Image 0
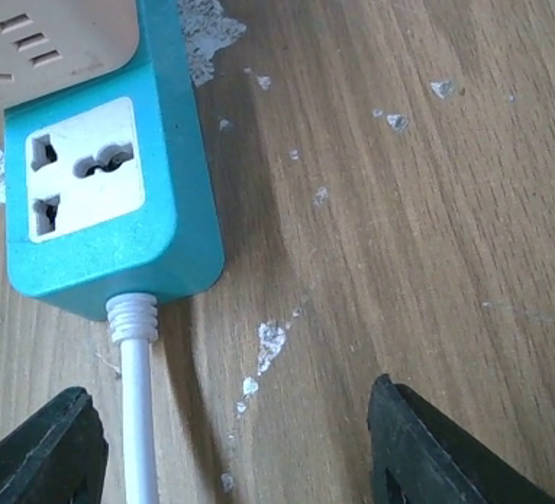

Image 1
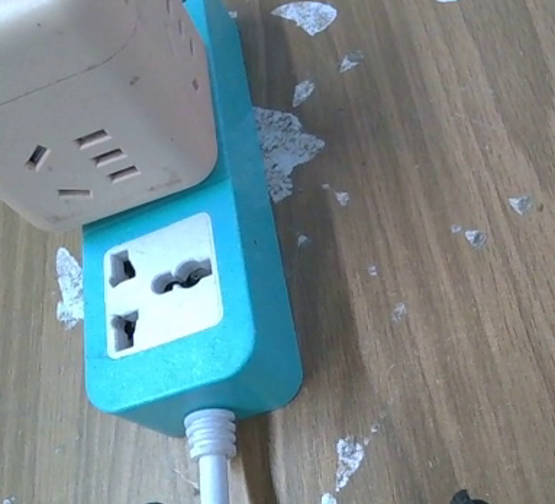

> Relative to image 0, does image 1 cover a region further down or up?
up
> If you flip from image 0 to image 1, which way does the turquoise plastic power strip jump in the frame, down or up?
down
